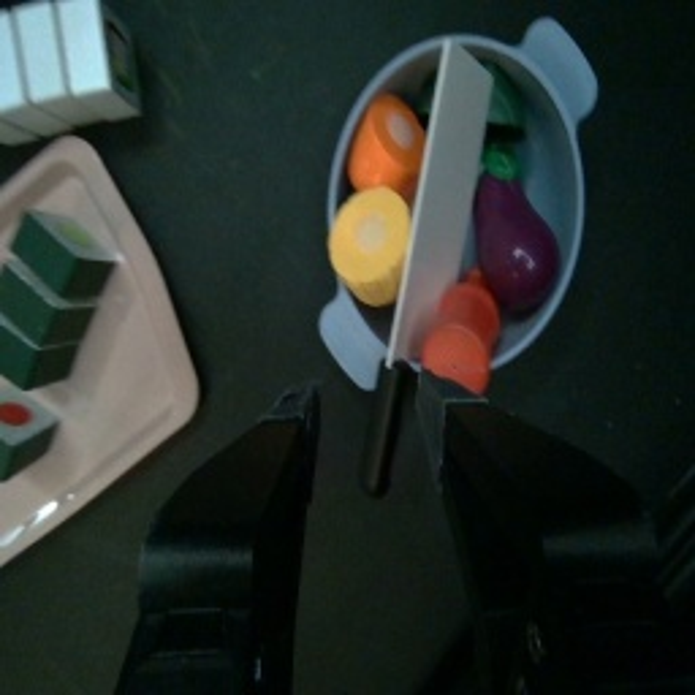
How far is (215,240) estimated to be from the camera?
0.841ft

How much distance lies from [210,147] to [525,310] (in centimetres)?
19.3

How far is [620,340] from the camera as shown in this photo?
23.7 cm

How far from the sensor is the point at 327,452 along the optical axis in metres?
0.260

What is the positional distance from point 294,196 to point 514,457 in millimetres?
194

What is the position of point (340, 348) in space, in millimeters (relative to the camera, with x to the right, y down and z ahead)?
(-5, 1, 247)

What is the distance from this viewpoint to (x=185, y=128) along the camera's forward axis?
25.4 cm

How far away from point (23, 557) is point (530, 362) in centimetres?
34.1

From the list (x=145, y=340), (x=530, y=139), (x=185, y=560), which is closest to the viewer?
(x=185, y=560)

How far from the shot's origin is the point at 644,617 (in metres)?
0.068

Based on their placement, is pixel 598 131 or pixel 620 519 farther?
pixel 598 131

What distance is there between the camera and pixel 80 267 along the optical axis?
237 millimetres

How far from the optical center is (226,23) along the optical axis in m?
0.249

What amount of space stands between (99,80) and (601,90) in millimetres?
270

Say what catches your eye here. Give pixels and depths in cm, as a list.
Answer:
- blue bowl (557, 164): 21.6 cm

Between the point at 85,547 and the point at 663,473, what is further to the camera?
the point at 85,547

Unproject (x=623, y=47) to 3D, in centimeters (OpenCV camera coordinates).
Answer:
(14.9, -12.2, 23.0)

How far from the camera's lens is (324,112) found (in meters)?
0.247
